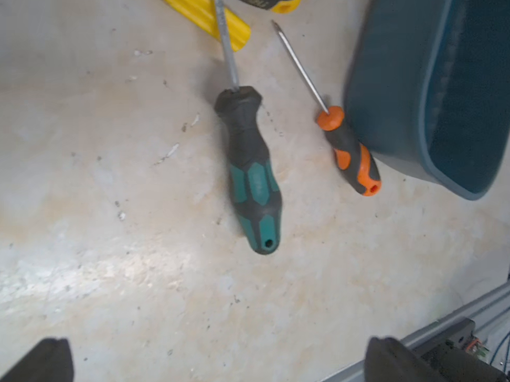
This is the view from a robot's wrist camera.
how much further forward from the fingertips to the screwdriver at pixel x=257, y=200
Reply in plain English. To be level with the screwdriver at pixel x=257, y=200, the gripper must still advance 0.104m.
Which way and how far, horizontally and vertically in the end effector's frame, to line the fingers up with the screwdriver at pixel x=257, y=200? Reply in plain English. Aligning the claw with the screwdriver at pixel x=257, y=200 in the gripper frame takes 0.029m to the right and 0.029m down.
